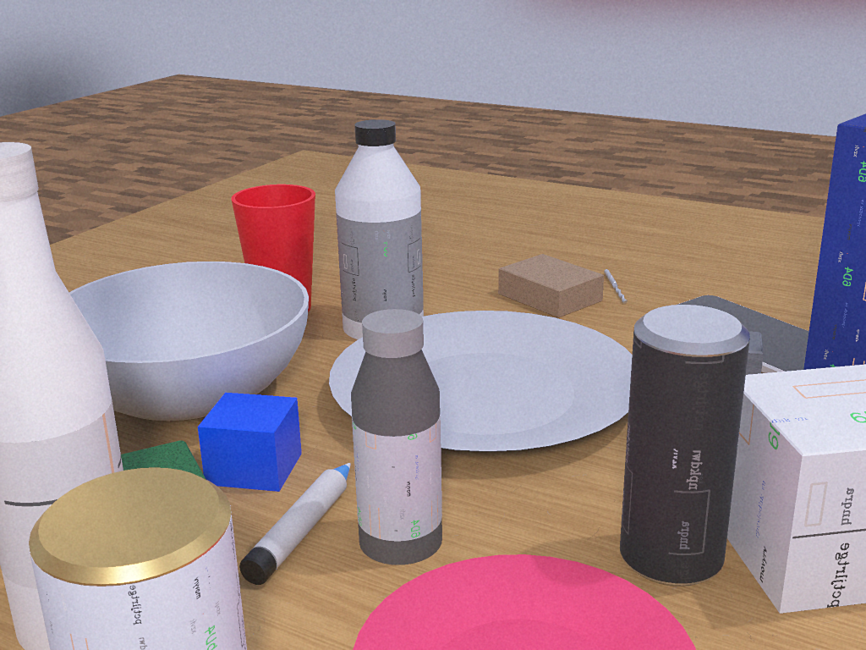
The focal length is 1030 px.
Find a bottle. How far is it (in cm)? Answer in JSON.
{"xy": [397, 442], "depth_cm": 50.7}
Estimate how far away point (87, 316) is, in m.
0.732
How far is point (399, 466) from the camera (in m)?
0.513
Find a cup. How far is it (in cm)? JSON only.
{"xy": [277, 228], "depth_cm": 79.8}
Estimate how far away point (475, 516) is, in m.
0.576
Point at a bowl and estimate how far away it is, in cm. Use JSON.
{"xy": [190, 327], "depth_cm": 77.1}
